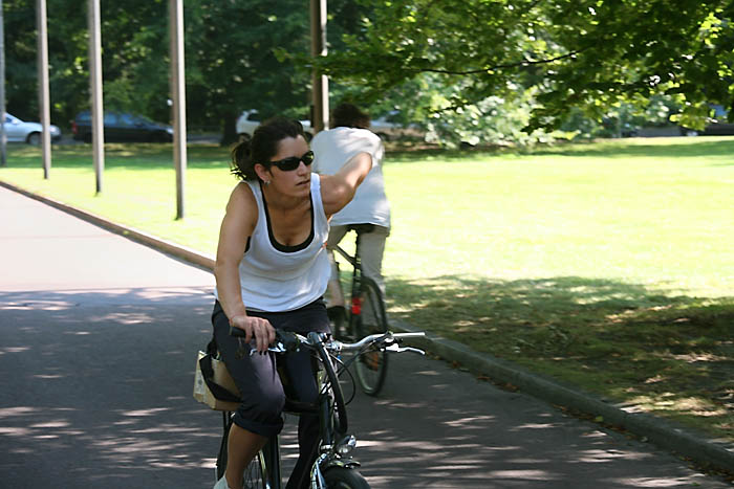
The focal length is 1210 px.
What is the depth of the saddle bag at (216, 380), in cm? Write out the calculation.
Edges: (216, 352), (216, 410)
True size ≈ 21.3 cm
Apparent size = 410 − 352 = 58 px
Distance = focal length × true size ÷ apparent size = 1210 × 21.3 ÷ 58 = 444.4 cm
